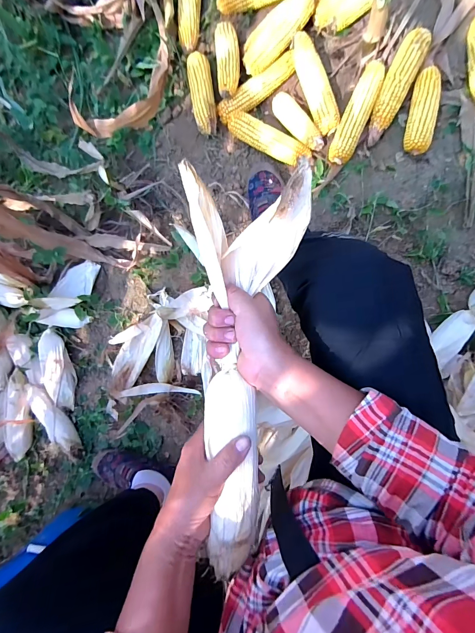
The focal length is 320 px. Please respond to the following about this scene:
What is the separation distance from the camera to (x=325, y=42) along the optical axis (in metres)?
0.72

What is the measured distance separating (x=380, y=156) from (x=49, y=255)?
0.77 meters

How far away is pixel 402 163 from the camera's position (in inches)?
27.87

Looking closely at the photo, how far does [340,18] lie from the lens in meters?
0.69

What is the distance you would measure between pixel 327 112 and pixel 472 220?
38.3 centimetres

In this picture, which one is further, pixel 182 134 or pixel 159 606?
pixel 182 134

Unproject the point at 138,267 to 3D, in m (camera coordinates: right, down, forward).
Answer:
(-0.243, -0.121, 0.799)

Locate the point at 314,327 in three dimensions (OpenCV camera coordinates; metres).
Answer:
(0.085, 0.012, 0.356)

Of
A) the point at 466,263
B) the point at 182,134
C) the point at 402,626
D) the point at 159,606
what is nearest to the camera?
the point at 402,626

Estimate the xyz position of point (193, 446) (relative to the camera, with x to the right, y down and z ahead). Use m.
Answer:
(-0.048, 0.141, 0.352)

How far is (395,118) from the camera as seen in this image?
70.1 centimetres

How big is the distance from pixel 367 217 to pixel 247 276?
0.48 m

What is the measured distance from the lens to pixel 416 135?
2.189 feet

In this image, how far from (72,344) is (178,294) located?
332mm

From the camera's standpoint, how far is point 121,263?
79.4 cm

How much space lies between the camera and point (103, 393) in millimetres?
828

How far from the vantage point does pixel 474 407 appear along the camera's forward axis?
0.58 m

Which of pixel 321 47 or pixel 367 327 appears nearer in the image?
pixel 367 327

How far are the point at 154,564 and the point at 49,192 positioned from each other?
0.86m

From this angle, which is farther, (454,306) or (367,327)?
(454,306)

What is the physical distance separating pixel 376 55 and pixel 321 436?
77.6 centimetres

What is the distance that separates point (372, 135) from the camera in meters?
0.70

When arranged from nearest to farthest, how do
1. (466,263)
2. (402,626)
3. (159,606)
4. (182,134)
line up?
1. (402,626)
2. (159,606)
3. (466,263)
4. (182,134)
